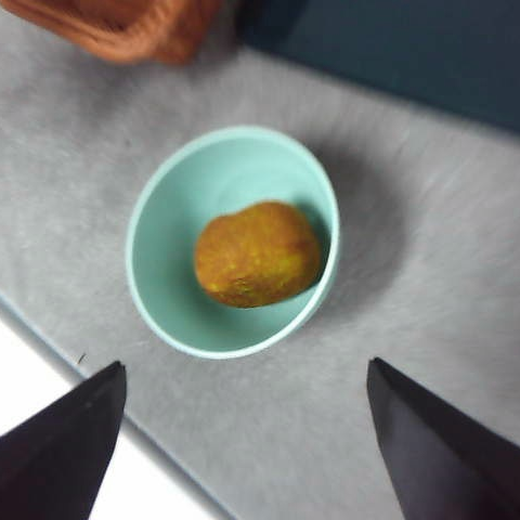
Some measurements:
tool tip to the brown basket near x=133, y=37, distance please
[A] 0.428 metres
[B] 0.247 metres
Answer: B
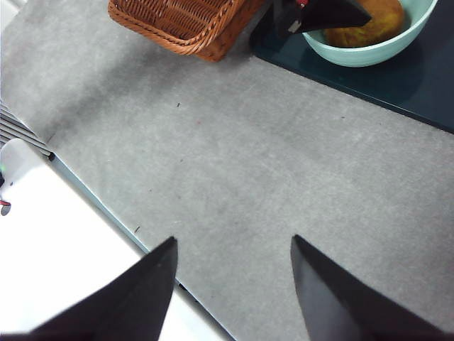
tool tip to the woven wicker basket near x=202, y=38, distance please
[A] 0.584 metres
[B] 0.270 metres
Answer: B
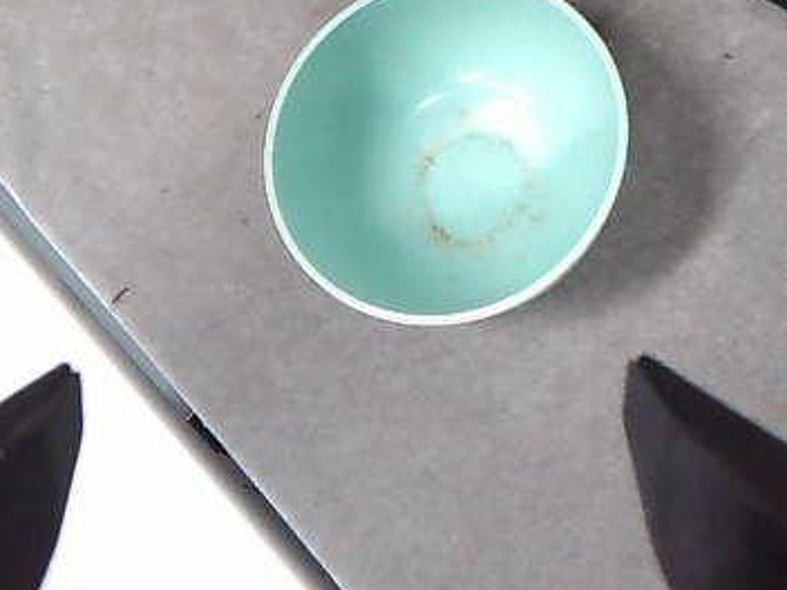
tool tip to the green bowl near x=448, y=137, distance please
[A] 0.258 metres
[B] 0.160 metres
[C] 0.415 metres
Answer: A
